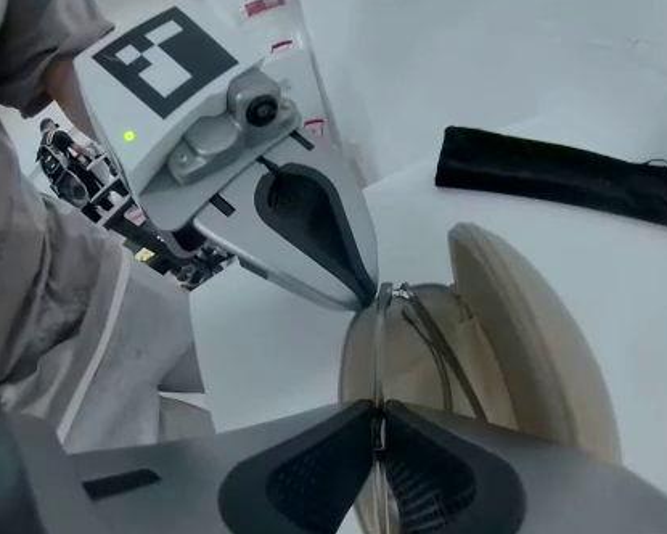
For the surface at [253, 303] and the surface at [544, 135], whose distance to the camera is larger? Use a full sentence. Answer: Comparing how far the surface at [253, 303] and the surface at [544, 135] are from the camera, the farther is the surface at [544, 135].
Give me the depth of the surface at [214, 399]. (Unit: metres) Use a full sentence. Answer: Relative to the camera, the surface at [214, 399] sits at a depth of 0.163 m.
Find the distance between the surface at [392, 254] and the camera. (Unit: metres) Tell me briefly. Answer: The depth of the surface at [392, 254] is 0.205 m.
Measure how far the surface at [392, 254] and the surface at [214, 399] are from each other. (Unit: metres) Use a full sentence. Answer: The Euclidean distance from the surface at [392, 254] to the surface at [214, 399] measures 0.184 m.
